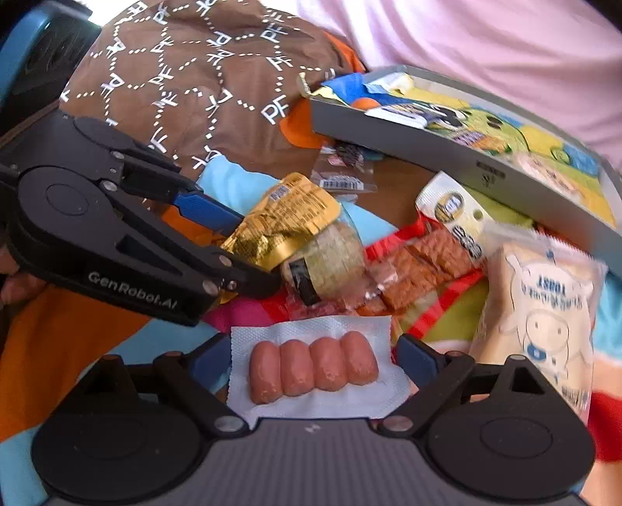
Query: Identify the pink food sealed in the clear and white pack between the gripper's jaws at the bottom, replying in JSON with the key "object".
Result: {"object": "small sausages"}
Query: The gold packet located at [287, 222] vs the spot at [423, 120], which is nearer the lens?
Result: The gold packet located at [287, 222]
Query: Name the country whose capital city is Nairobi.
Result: Kenya
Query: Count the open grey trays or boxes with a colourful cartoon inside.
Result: One
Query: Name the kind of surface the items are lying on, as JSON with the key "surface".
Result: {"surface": "colourful fabric bedding"}
